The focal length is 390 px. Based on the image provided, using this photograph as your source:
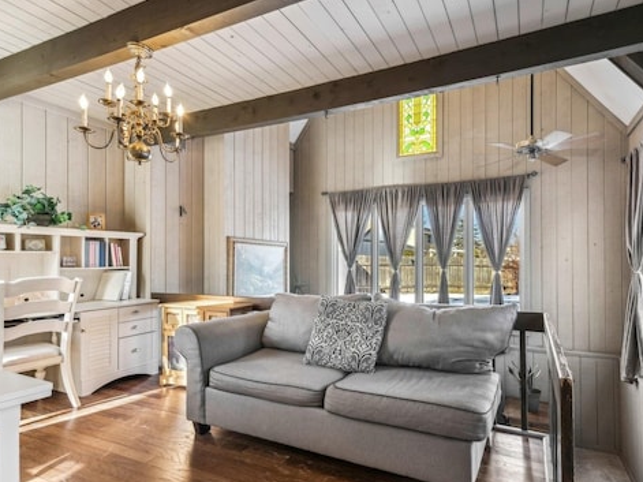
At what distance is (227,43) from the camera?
287cm

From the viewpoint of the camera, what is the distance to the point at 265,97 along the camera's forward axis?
12.2 ft

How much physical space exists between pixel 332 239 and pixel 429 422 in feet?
14.5

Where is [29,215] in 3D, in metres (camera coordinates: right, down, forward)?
(-2.48, -0.21, 3.66)

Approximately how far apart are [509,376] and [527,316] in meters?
2.46

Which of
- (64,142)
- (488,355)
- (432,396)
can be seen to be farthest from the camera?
(64,142)

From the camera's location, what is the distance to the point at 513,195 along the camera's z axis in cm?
465

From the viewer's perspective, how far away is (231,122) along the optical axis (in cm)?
395

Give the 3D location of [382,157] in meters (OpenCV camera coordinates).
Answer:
(0.94, -1.23, 5.73)

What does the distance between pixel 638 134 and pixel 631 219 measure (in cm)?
99

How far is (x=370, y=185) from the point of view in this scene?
19.1 ft

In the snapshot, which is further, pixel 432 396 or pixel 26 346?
pixel 26 346

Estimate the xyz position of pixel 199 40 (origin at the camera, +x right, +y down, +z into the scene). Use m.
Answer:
(-0.82, -1.40, 2.87)

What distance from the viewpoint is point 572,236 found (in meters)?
4.32

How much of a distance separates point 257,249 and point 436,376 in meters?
3.56

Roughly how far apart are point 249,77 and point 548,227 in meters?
3.76

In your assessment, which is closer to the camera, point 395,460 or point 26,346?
point 395,460

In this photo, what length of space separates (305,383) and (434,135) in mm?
4195

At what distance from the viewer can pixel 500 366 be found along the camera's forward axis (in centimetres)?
458

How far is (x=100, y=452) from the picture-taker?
2.49m

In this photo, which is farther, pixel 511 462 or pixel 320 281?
pixel 320 281

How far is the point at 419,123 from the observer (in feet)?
18.0

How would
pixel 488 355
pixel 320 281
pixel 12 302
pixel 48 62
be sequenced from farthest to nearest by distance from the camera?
pixel 320 281, pixel 12 302, pixel 48 62, pixel 488 355
